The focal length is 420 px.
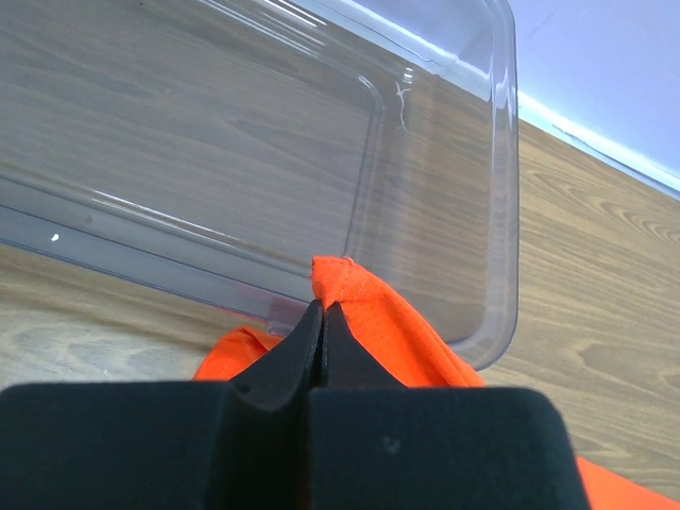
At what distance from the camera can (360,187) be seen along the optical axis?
31.5 cm

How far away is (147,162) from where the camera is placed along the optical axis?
0.254 metres

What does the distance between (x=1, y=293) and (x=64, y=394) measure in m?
0.222

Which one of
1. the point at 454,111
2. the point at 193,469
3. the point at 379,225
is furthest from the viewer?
the point at 454,111

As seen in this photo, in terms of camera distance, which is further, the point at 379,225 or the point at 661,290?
the point at 661,290

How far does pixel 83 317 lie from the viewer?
0.696 feet

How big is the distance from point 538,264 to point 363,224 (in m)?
0.171

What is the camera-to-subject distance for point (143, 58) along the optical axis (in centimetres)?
27.8

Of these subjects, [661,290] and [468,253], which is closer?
[468,253]

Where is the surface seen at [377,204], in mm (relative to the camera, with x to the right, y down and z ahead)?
(26, -43, 315)

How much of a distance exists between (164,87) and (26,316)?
16.5 cm

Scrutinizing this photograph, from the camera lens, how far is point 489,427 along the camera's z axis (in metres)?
0.032

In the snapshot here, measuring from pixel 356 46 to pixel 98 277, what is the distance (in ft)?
0.941

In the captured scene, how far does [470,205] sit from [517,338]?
11.6 centimetres

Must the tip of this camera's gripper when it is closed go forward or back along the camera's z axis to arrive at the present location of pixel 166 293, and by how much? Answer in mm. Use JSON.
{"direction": "forward", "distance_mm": 83}

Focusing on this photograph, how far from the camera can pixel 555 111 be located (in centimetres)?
47.1

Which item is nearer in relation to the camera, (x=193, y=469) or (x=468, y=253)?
(x=193, y=469)

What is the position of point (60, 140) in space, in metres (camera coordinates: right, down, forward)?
(-0.164, -0.070, 0.238)

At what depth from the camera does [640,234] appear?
17.63 inches

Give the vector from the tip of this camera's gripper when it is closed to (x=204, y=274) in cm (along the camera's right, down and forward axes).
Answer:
(-7.6, -0.8, 9.5)

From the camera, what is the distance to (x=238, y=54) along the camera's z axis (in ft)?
1.022

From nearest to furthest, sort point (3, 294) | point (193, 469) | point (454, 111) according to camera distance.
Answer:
point (193, 469) < point (3, 294) < point (454, 111)

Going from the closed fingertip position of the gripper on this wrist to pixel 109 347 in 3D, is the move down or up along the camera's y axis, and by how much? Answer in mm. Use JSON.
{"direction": "down", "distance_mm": 29}

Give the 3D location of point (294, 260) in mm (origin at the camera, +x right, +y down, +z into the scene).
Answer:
(-31, 0, 271)

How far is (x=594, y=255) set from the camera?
402 millimetres

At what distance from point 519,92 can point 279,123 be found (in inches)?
11.72

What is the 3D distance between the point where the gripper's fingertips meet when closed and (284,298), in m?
0.114
